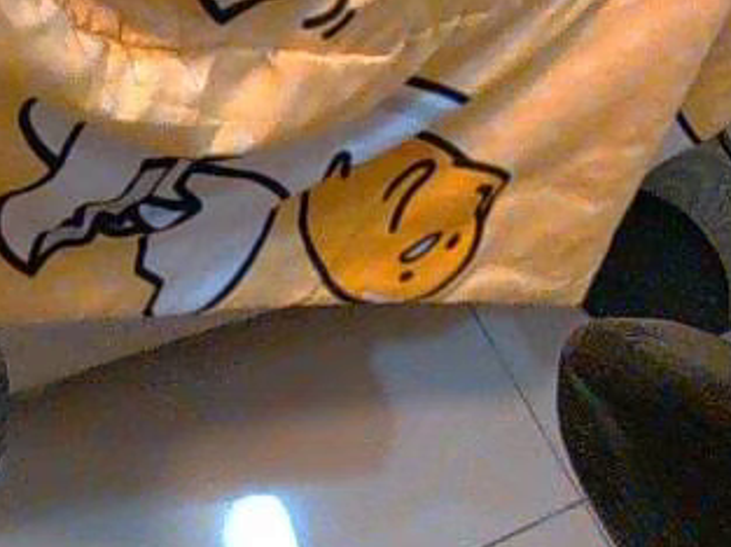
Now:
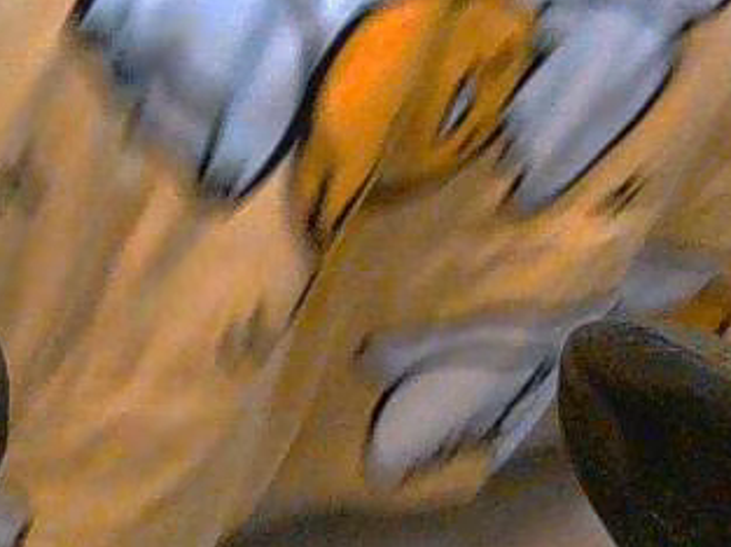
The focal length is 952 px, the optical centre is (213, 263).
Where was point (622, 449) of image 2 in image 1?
on the gripper
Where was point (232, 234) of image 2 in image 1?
out of view
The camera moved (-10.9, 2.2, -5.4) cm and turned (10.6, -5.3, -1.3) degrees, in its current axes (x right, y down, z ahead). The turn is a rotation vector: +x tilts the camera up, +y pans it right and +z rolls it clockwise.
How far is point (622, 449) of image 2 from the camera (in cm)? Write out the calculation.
Match in image 1: it moves with the camera, so can't triangulate
Estimated depth ≈ 9.2 cm
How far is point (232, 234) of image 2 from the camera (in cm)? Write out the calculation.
Match in image 1: out of view, so can't triangulate
Estimated depth ≈ 39.1 cm
